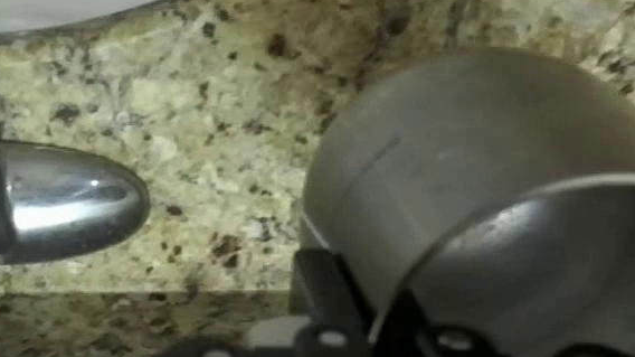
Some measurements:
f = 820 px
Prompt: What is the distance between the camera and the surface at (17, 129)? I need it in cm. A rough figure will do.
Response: Around 30 cm

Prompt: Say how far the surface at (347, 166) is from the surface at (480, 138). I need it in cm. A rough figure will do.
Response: Around 3 cm

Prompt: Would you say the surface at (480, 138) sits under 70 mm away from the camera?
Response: No

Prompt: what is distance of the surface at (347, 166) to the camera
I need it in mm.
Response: Around 172 mm

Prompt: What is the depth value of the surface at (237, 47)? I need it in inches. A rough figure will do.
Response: Around 12 in

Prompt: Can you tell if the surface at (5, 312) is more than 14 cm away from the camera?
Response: Yes

